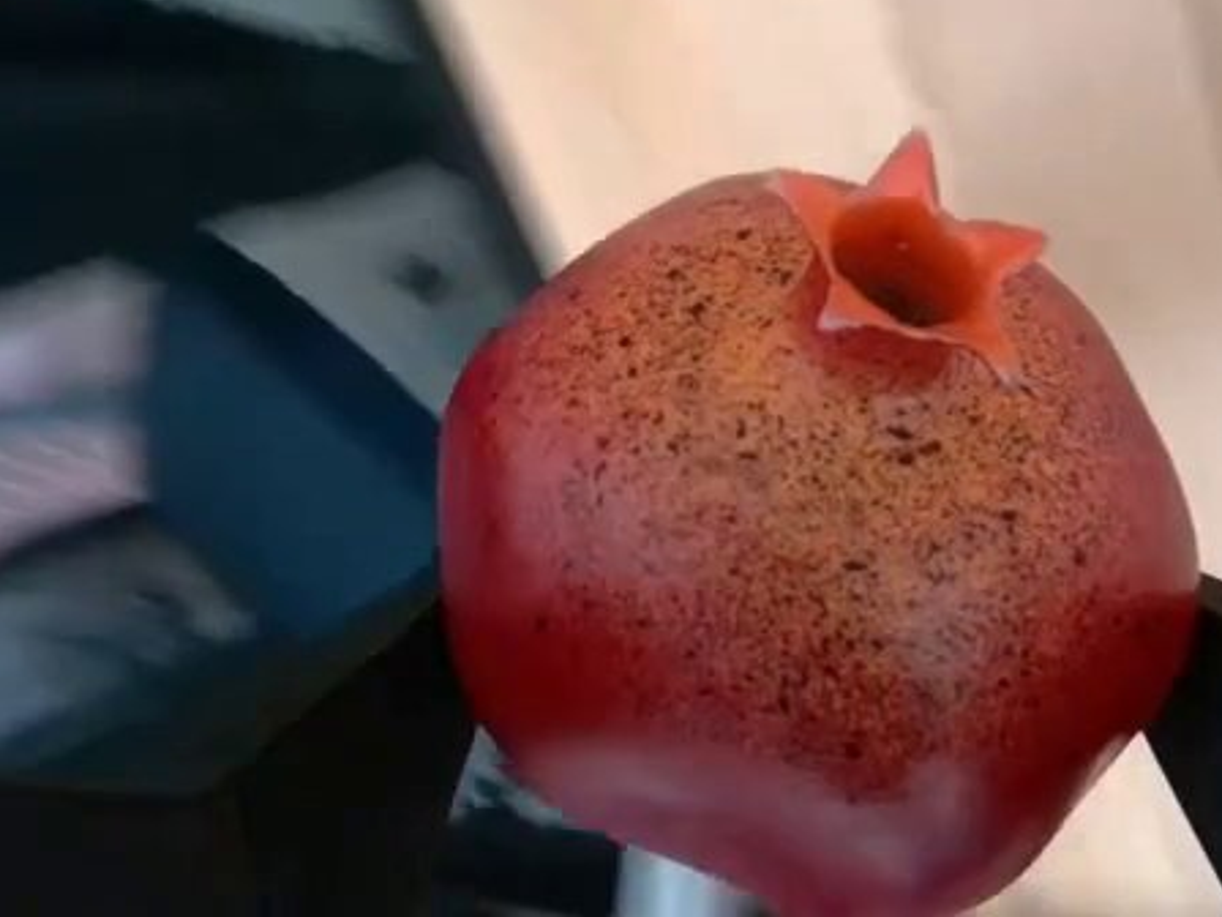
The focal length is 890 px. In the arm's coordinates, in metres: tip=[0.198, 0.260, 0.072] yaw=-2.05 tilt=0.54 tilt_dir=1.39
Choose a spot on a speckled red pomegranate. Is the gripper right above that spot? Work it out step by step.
Speckled red pomegranate: at (819, 536)
Where the gripper would land: (813, 582)
Gap right in the picture ≈ 0.012 m
Gap up in the picture ≈ 0.029 m
Picture right, in the arm's axes = (cos(yaw), sin(yaw)) = (cos(-2.05), sin(-2.05)) = (-0.461, -0.887)
Picture up, in the arm's axes = (-sin(yaw), cos(yaw)) = (0.887, -0.461)
Move = gap right × picture right + gap up × picture up = 0.012 × (-0.461, -0.887) + 0.029 × (0.887, -0.461) = (0.020, -0.024) m
New position = tip + move = (0.198, 0.260) + (0.020, -0.024) = (0.218, 0.236) m
Length of the move = √(0.020² + (-0.024)²) = 0.031 m
Lined up (within 0.02 m)? 0.031 ≥ 0.02, so no
